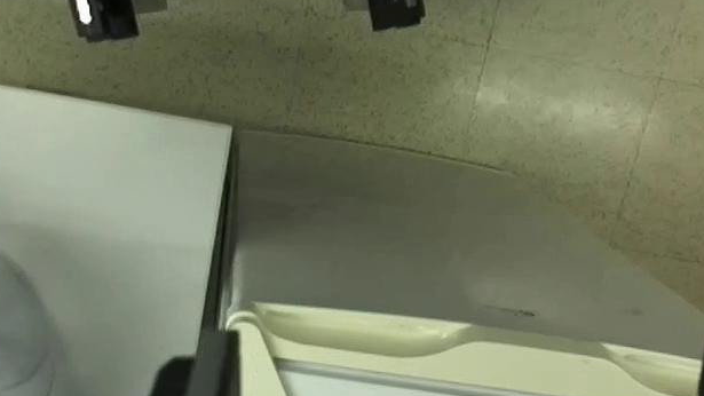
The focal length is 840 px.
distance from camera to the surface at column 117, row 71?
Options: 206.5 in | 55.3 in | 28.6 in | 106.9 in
55.3 in
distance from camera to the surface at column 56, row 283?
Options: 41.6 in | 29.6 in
29.6 in
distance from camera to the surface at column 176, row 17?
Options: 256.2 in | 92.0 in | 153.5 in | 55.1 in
55.1 in
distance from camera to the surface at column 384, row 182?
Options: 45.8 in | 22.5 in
45.8 in
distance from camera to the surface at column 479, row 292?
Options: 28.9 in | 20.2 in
28.9 in
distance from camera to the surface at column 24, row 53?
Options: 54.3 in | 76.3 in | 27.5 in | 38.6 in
54.3 in
